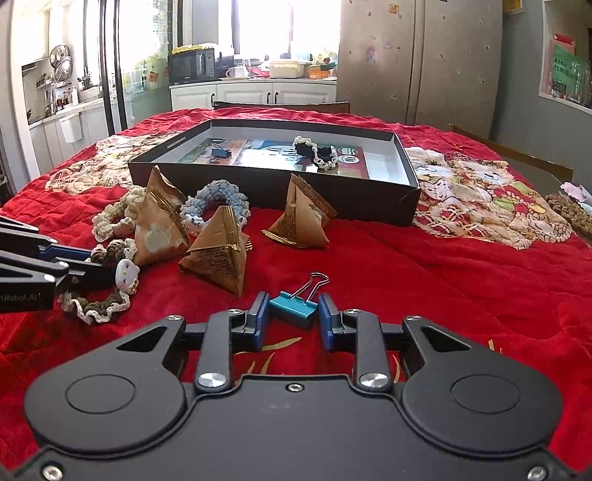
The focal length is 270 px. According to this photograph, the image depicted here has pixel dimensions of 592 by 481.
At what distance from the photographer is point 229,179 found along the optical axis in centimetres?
26.2

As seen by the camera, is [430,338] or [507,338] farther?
[507,338]

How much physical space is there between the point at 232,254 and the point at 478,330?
0.562 feet

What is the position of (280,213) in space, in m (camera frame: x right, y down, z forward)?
(-0.013, -0.019, 0.263)

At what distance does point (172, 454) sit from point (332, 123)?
63.7cm

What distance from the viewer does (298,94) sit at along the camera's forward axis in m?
1.720

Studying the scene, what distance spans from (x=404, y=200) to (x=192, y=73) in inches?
86.12

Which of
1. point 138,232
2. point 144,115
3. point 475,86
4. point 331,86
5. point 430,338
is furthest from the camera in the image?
point 144,115

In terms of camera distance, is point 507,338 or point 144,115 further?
point 144,115

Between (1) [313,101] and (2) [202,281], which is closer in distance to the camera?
(2) [202,281]

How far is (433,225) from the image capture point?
24.7cm

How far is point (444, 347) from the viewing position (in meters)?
0.071

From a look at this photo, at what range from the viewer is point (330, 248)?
8.57 inches

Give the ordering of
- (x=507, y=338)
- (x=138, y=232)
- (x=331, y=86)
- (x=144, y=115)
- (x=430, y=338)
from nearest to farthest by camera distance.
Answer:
1. (x=430, y=338)
2. (x=507, y=338)
3. (x=138, y=232)
4. (x=331, y=86)
5. (x=144, y=115)

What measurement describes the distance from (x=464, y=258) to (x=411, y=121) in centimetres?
135.8

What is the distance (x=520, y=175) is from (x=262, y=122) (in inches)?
18.79

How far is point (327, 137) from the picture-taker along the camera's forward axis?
423mm

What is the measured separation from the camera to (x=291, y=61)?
1.763 meters

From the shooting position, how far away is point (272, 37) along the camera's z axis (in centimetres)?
191.5

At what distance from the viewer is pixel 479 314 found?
0.514 ft

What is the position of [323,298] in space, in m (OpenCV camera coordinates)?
(0.014, 0.031, 0.128)

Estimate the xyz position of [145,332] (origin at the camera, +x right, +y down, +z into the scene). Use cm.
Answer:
(-4.6, 3.1, 7.2)

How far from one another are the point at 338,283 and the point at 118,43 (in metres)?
2.135
